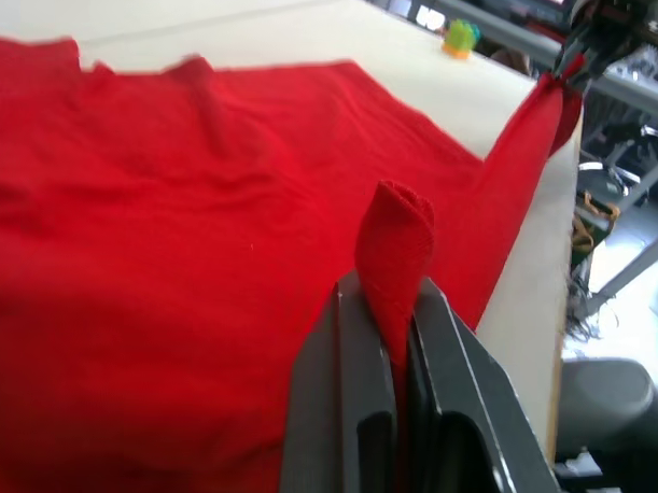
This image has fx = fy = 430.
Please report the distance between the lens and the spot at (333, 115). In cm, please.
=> approx. 32.1 centimeters
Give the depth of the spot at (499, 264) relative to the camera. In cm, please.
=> approx. 22.2 centimeters
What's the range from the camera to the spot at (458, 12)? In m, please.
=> approx. 0.887 meters
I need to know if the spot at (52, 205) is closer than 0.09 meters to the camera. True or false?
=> false
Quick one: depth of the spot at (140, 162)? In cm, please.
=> approx. 22.5 centimeters
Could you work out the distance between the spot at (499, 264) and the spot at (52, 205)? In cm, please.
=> approx. 21.6 centimeters
